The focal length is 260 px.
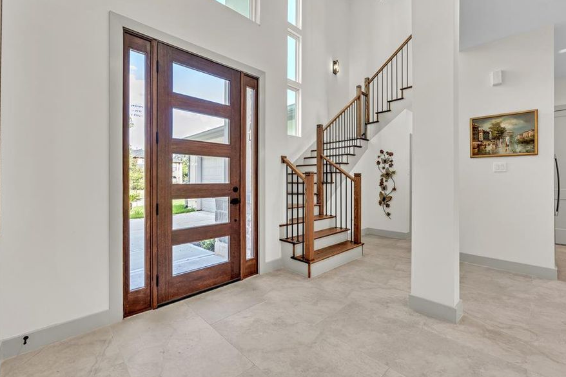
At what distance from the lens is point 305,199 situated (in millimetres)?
3386

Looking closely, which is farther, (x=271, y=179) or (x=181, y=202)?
(x=271, y=179)

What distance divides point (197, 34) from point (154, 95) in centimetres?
86

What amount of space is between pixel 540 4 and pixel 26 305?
551cm

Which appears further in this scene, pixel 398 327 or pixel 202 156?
pixel 202 156

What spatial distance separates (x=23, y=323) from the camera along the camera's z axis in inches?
72.3

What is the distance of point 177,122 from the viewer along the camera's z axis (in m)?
2.65

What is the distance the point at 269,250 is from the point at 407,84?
4597 millimetres

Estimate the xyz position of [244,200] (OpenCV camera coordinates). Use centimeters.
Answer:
(-48, 15, 323)

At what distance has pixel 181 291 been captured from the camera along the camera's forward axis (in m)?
2.67

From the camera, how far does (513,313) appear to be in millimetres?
2342

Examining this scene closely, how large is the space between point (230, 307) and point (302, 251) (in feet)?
4.29

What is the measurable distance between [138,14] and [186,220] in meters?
1.97

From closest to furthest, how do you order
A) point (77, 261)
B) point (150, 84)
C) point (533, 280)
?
point (77, 261) → point (150, 84) → point (533, 280)

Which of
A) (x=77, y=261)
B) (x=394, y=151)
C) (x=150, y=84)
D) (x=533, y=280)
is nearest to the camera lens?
(x=77, y=261)

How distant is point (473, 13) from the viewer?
2.96 meters

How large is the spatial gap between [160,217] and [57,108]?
1172mm

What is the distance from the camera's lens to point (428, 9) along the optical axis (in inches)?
89.4

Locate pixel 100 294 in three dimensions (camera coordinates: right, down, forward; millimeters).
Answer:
(-1520, 879, 2151)

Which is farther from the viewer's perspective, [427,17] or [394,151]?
[394,151]

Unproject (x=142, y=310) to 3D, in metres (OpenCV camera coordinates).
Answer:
(-1.30, 1.13, 2.40)

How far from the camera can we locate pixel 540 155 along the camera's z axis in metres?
3.23

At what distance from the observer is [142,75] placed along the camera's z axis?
2.40 metres
